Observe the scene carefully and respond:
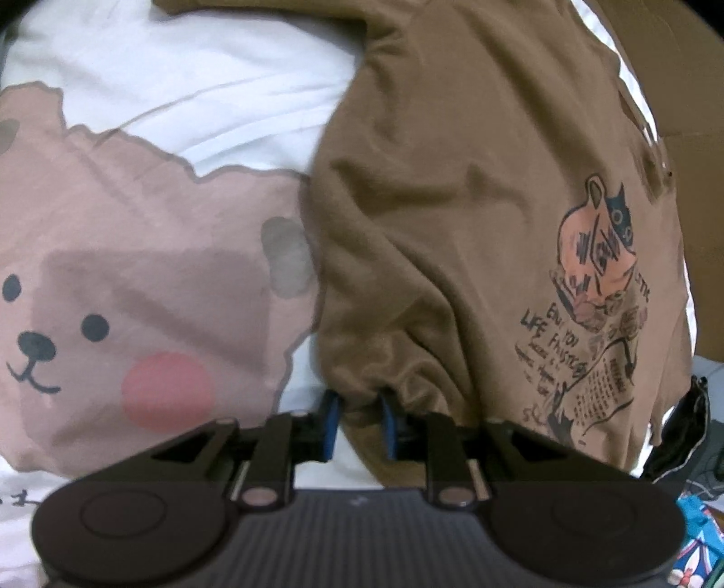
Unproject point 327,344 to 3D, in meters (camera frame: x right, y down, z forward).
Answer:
(-0.013, 0.012, 0.133)

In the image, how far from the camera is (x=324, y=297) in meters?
0.139

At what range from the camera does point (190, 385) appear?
125mm

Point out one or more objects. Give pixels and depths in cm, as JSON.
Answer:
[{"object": "printed bedspread", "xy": [136, 272], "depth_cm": 10.9}, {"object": "brown T-shirt", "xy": [453, 226], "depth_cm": 14.6}]

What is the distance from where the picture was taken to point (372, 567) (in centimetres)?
4.0

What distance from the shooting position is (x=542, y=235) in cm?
16.9

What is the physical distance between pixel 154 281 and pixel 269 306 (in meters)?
0.049

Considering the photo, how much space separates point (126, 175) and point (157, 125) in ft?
0.080

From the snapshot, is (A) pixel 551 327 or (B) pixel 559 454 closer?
(B) pixel 559 454

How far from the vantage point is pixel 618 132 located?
0.172 m

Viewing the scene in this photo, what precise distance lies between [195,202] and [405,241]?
88 millimetres

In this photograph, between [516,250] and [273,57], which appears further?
[516,250]

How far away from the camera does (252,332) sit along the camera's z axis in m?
0.131

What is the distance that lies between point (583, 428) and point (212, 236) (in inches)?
11.36

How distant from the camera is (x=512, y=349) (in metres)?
0.172

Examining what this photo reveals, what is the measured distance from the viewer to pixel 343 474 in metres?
0.152

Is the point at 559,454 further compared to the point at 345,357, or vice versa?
the point at 345,357

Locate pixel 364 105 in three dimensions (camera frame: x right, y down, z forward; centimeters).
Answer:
(0.2, -9.1, 12.4)
